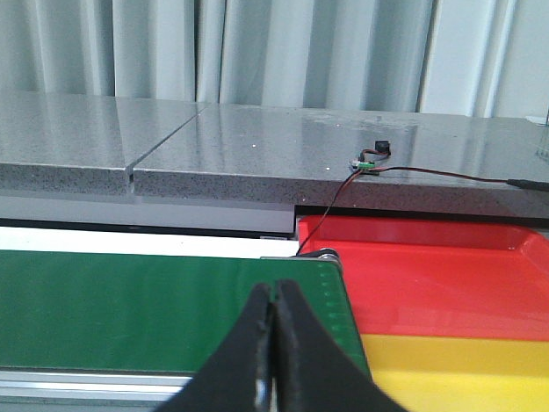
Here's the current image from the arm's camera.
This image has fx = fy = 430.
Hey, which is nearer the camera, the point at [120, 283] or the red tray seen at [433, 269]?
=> point at [120, 283]
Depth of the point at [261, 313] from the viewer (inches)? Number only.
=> 3.8
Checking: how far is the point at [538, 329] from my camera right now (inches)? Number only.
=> 17.4
